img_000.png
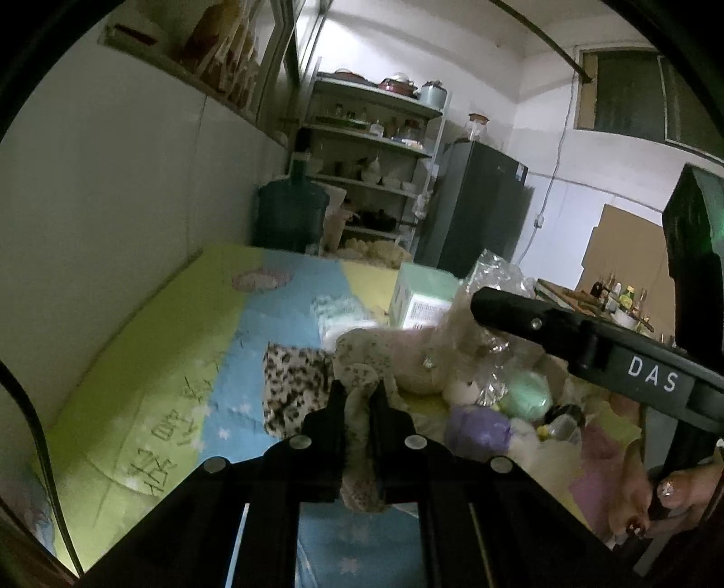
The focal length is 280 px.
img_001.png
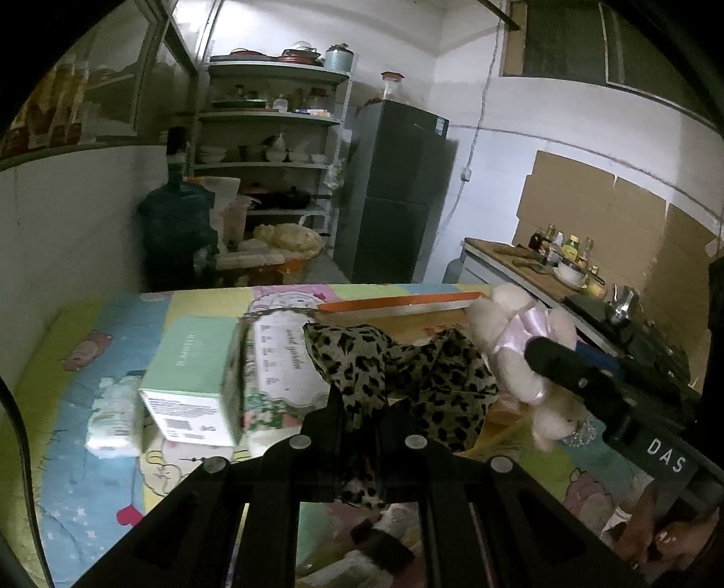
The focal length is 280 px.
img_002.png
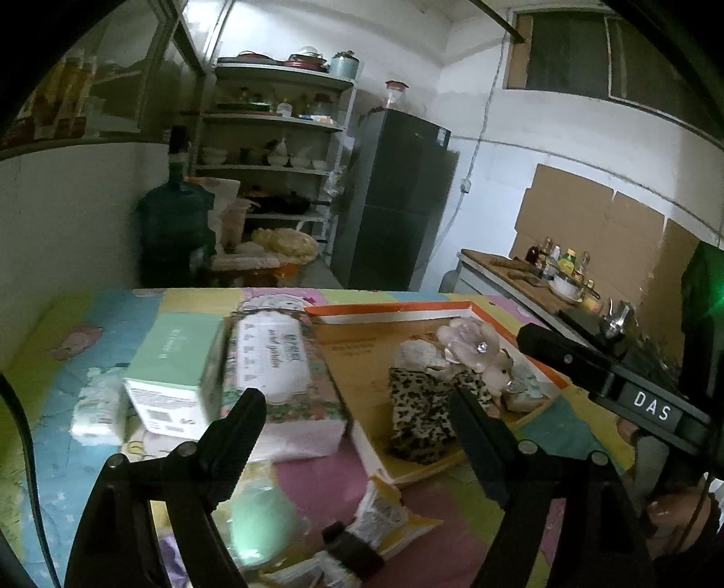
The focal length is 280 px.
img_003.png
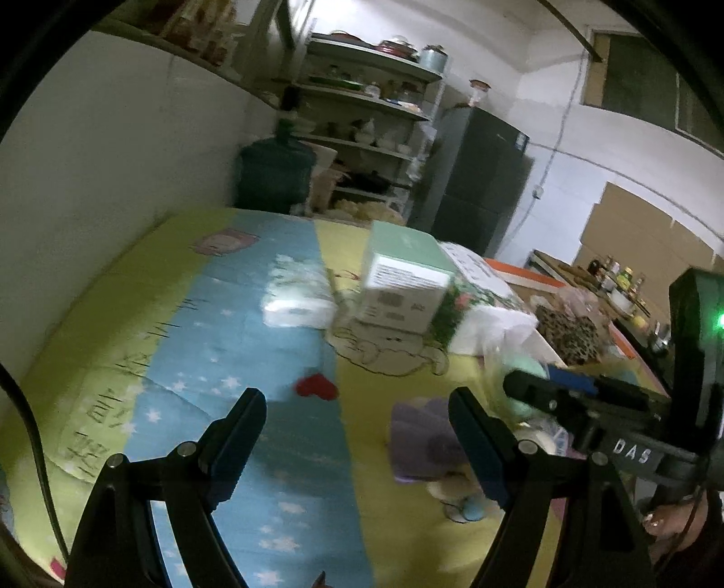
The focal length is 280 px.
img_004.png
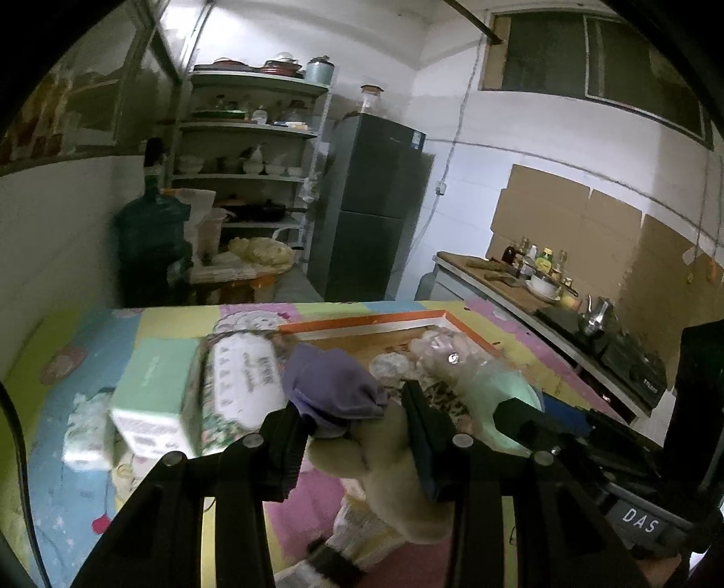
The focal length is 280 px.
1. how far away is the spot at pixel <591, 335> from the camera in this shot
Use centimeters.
around 72.8 cm
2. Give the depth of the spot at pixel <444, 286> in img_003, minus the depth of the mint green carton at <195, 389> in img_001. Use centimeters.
6.0 cm
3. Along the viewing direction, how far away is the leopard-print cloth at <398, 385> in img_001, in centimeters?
around 11.9 cm
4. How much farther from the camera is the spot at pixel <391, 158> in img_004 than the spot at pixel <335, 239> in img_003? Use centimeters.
134.5 cm
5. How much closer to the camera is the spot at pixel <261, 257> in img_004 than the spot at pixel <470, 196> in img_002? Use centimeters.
66.2 cm
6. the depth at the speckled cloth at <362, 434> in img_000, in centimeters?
around 9.5 cm
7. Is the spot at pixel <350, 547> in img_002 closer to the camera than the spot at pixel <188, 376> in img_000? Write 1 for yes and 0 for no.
1
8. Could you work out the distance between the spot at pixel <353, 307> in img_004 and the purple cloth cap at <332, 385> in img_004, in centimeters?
around 39.2 cm
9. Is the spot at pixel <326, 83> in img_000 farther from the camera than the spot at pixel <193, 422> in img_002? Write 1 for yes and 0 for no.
1
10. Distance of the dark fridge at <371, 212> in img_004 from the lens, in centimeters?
around 192.6 cm
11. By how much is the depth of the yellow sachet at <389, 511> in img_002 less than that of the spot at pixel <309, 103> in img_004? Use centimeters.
152.2 cm
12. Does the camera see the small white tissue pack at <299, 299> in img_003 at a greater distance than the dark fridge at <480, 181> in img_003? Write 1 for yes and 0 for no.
0
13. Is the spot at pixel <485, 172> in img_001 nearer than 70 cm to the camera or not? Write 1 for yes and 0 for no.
0
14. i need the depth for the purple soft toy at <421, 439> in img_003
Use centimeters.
around 12.9 cm
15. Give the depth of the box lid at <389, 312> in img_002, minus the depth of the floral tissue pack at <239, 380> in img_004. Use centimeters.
18.5 cm
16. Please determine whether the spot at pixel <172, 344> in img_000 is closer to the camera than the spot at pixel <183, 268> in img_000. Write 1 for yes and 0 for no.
1
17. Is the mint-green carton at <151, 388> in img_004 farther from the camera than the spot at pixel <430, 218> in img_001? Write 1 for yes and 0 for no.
0
